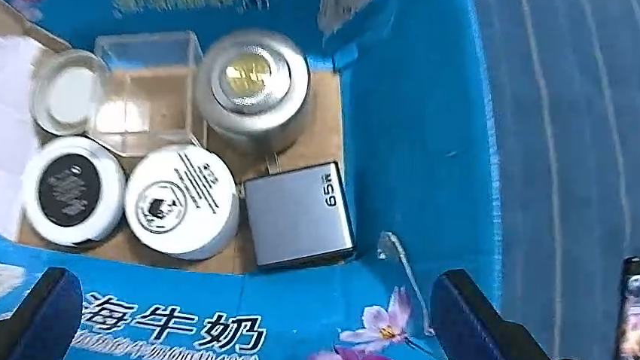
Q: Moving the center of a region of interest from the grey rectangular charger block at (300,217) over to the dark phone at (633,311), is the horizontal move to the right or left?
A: right
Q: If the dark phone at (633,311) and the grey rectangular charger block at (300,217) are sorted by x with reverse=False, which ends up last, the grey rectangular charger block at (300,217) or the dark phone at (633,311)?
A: the dark phone
